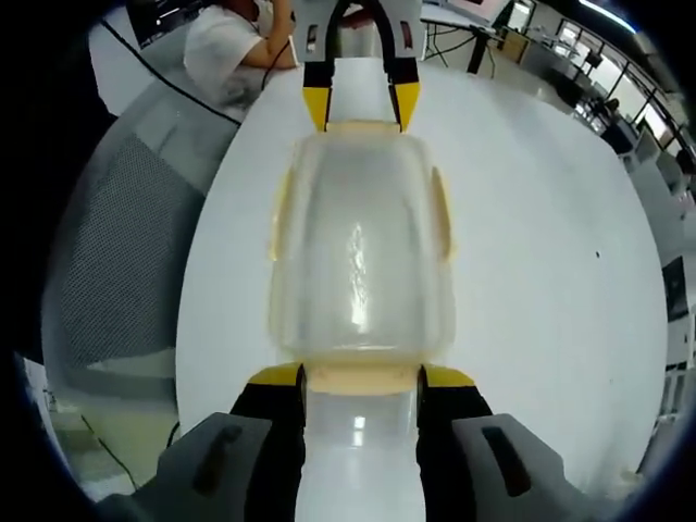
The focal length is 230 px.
Q: From where this photo was taken, how far away is point (537, 264) in m?
A: In this image, the depth of point (537, 264) is roughly 0.212 meters.
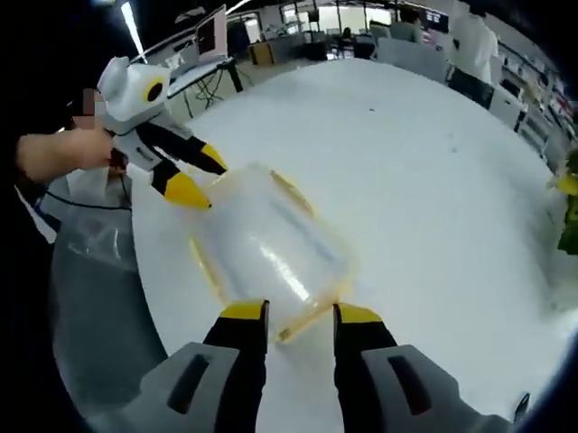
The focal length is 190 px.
Q: From where this photo was taken, how far away is point (311, 217) in m?
A: In this image, the depth of point (311, 217) is roughly 0.247 meters.
